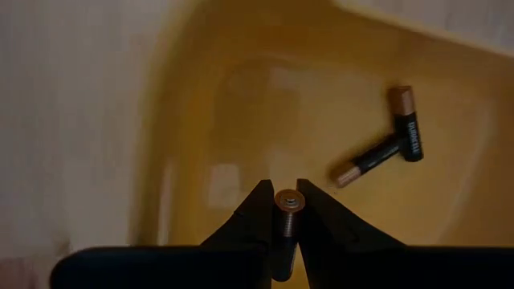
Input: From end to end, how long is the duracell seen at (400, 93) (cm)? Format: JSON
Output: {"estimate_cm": 4.2}
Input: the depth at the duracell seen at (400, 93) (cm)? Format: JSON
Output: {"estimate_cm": 13.6}
